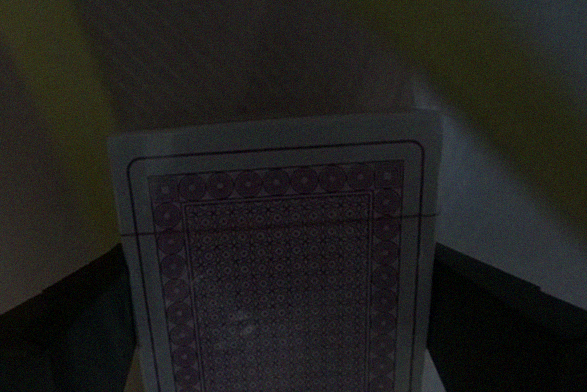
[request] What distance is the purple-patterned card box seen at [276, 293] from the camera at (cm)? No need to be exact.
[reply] 9 cm
